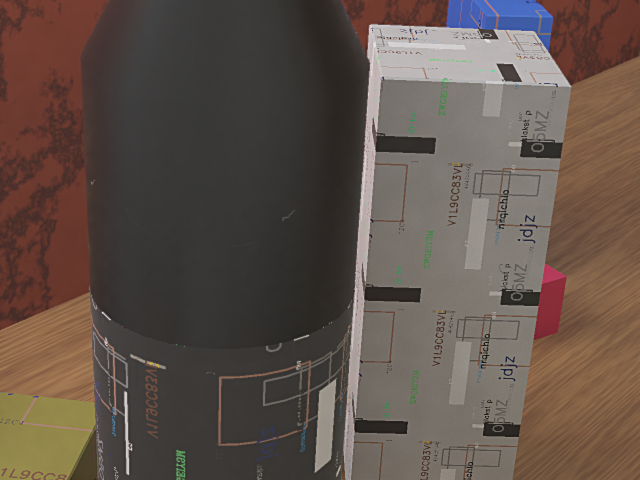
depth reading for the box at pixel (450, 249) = 464 mm
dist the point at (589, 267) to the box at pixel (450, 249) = 320 mm
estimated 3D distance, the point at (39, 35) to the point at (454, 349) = 544 mm
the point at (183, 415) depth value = 365 mm
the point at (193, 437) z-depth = 368 mm
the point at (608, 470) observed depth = 565 mm
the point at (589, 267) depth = 759 mm
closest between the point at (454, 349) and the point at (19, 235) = the point at (454, 349)
